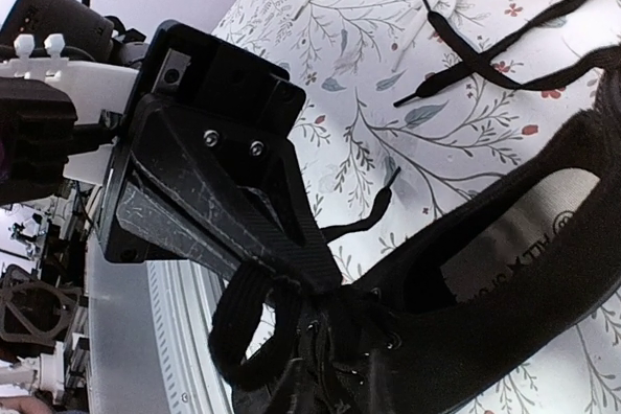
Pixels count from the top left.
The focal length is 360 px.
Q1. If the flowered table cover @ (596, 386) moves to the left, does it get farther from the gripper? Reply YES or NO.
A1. NO.

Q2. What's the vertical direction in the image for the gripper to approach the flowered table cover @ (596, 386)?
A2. Down.

